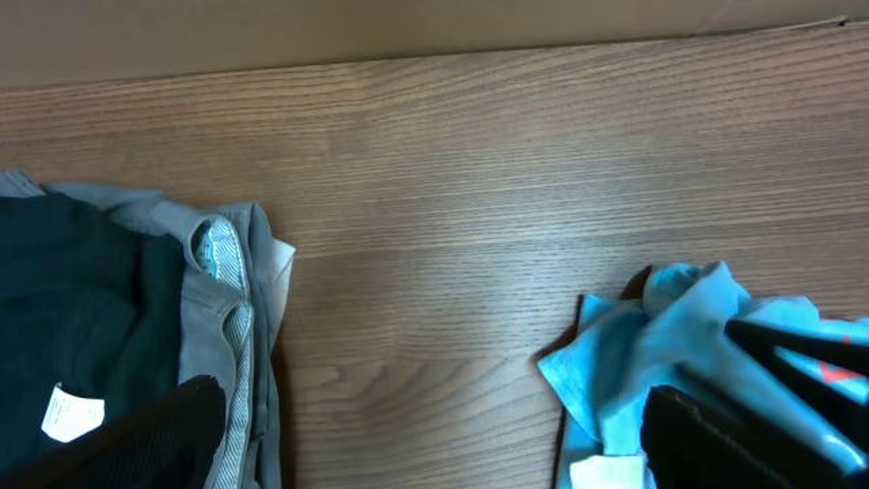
What horizontal-and-vertical displacement aligns the gripper with the small white tag at (74, 413) (meters)? Jog 0.208m to the left and 0.125m down.
Quick one: fingertip distance to the blue cloth at (619, 345) (meters)? The fingertips are 0.264m from the blue cloth at (619, 345).
Tell me how much farther the gripper must advance to line up with the small white tag at (74, 413). (in meters) Estimated 0.112m.
